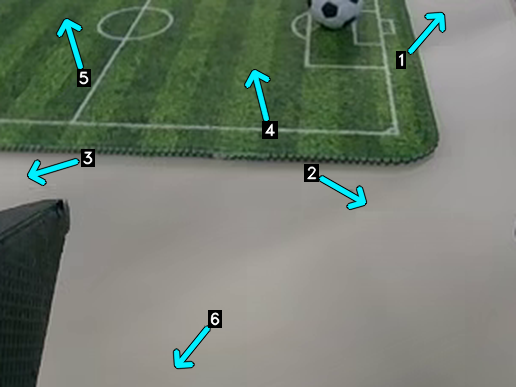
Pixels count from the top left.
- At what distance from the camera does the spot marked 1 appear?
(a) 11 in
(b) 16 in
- a
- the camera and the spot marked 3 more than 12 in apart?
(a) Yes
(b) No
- b
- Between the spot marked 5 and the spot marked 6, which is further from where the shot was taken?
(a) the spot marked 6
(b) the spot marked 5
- b
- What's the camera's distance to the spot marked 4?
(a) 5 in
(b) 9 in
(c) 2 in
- b
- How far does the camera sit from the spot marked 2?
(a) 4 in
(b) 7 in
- b
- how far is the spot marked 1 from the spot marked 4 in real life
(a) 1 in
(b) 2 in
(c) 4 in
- c
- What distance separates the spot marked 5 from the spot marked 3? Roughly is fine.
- 4 in.
